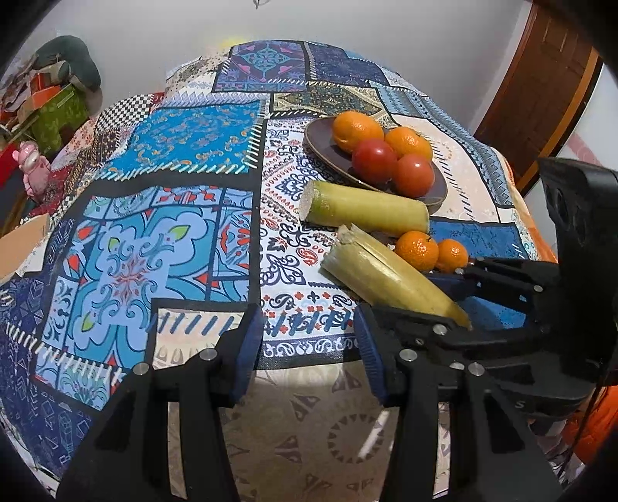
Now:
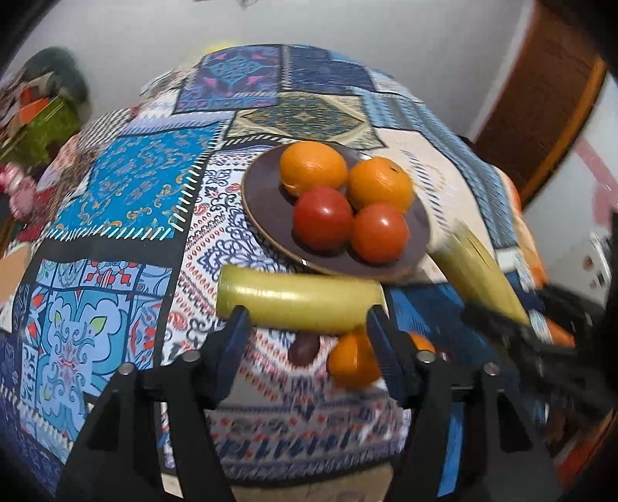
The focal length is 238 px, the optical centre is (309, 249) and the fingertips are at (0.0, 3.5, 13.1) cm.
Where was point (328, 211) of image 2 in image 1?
[381, 152]
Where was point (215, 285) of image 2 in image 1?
[296, 202]
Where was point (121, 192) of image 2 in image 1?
[185, 141]
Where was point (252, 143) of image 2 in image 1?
[297, 115]
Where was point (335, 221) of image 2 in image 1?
[386, 160]
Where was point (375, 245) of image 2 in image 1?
[413, 181]
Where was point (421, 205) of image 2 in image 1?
[436, 167]
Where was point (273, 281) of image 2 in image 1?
[354, 190]
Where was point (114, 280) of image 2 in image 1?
[196, 198]
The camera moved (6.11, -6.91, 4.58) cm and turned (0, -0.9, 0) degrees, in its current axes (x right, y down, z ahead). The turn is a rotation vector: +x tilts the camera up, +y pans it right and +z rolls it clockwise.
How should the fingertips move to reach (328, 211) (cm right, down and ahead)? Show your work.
In image 1: (381, 152)
Lens distortion: too large to triangulate
Estimated depth ≈ 16.8 cm
Right of the camera = (x − centre x) × depth ÷ focal length = (328 − 309) × 16.8 ÷ 238 = 1.3 cm
Down from the camera = (y − centre y) × depth ÷ focal length = (211 − 249) × 16.8 ÷ 238 = -2.7 cm
From the fingertips = (right, down, depth) − fingertips = (1.3, -2.7, 16.8) − (0.0, 3.5, 13.1) = (1.3, -6.2, 3.7) cm
Would closing now pinch that exact spot? no
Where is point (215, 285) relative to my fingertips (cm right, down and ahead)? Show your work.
In image 1: (296, 202)
Lens distortion: small
Corrected for the turn = (296, 202) rotated by (0, 0.9, 0) degrees = (300, 202)
Shift in x = 300 − 215 = 85 px
Pixels from centre = 300 − 309 = -9 px
Depth = (focal length × move right − pixels from centre × move ahead) ÷ shift = (238 × 6.11 − (-9) × 4.58) ÷ 85 = (1454.18 − (-41.22)) ÷ 85 = 1495.4 ÷ 85 = 17.6 cm
Right of the camera ≈ -7.4 cm
Down from the camera ≈ 2.8 cm
From the fingertips = (right, down, depth) − fingertips = (-7.4, 2.8, 17.6) − (0.0, 3.5, 13.1) = (-7.4, -0.7, 4.5) cm
Would closing now pinch that exact spot? no
